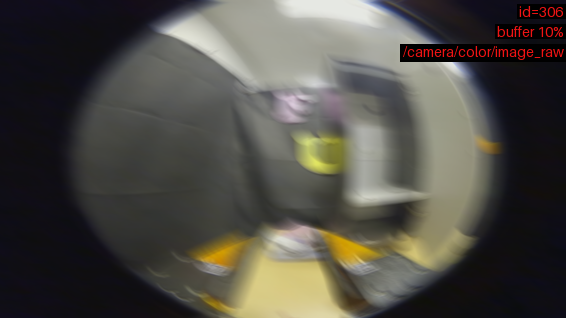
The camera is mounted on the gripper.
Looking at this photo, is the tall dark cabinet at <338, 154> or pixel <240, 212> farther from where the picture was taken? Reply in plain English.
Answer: Pixel <240, 212> is more distant.
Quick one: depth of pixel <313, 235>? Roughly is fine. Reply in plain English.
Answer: About 608 millimetres from the camera.
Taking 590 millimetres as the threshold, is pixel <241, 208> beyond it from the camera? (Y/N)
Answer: Y
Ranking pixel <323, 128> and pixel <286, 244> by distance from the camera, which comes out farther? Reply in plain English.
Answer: The farther one is pixel <323, 128>.
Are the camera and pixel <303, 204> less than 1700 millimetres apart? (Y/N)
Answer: Y
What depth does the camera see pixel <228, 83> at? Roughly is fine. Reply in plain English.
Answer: Approximately 1058 millimetres.
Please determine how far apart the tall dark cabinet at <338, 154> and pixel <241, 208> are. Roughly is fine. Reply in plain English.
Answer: About 912 millimetres, straight-line.
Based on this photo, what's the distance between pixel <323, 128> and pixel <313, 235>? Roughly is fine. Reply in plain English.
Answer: I'd say 950 millimetres.
